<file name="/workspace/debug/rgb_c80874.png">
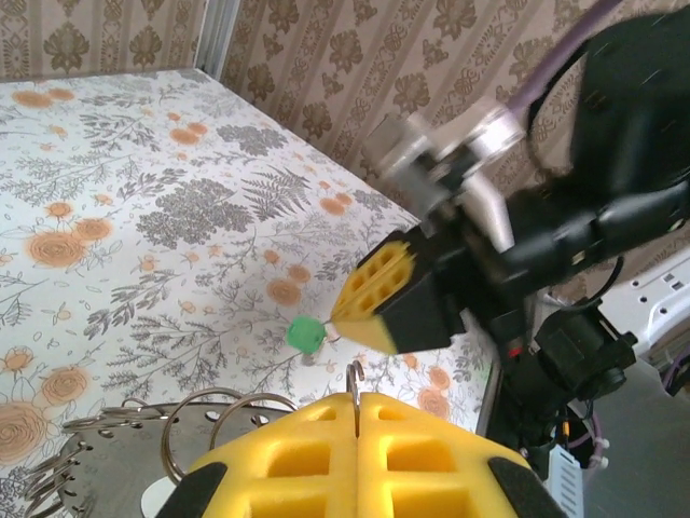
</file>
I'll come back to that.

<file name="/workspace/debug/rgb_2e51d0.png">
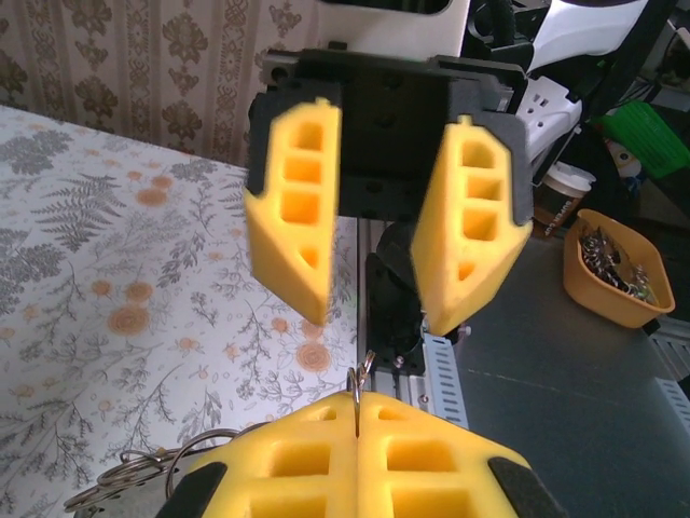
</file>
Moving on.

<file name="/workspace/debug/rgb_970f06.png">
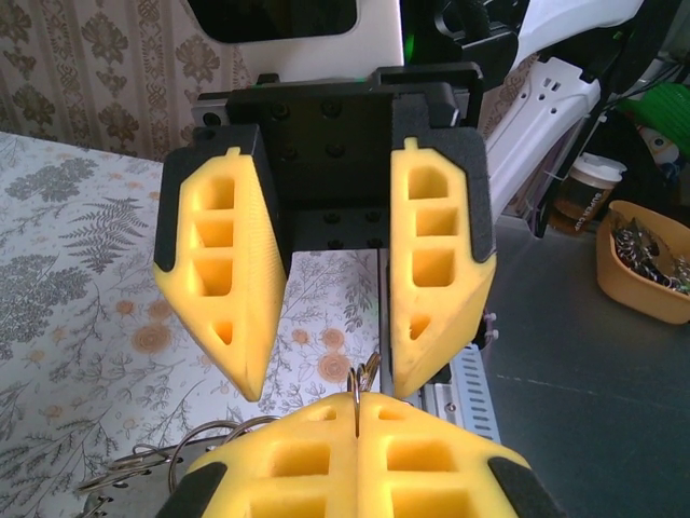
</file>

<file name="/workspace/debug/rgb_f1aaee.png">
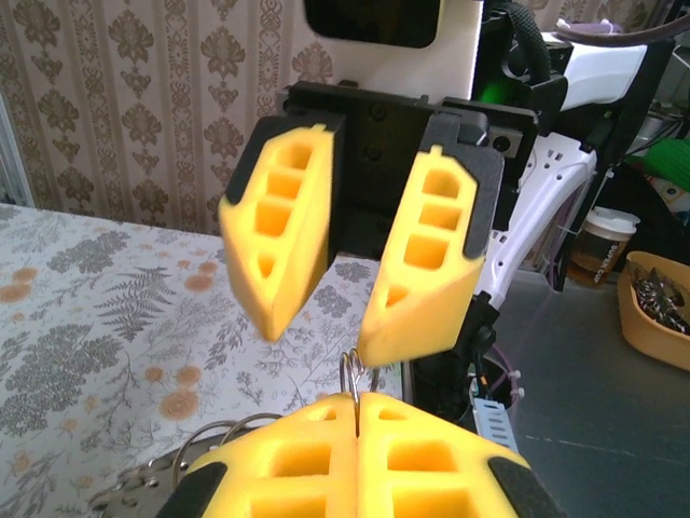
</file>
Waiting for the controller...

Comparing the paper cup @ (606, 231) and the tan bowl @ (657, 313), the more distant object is the paper cup.
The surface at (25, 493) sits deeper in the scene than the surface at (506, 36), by 15 centimetres.
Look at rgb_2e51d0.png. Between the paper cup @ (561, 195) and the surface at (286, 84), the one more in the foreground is the surface at (286, 84).
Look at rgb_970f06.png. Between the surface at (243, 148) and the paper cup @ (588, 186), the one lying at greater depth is the paper cup @ (588, 186).
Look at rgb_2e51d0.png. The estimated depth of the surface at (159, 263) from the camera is 51 centimetres.
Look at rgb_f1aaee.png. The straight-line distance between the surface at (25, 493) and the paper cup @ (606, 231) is 86 centimetres.
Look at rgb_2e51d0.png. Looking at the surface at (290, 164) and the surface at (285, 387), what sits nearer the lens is the surface at (290, 164).
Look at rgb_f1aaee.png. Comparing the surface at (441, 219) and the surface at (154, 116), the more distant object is the surface at (154, 116).
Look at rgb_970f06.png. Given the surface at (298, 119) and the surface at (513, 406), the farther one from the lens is the surface at (513, 406).
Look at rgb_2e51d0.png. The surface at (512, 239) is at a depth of 12 centimetres.
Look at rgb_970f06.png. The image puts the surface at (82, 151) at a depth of 68 centimetres.
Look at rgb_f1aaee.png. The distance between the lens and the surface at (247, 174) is 12 centimetres.
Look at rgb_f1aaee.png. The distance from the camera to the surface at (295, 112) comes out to 14 centimetres.
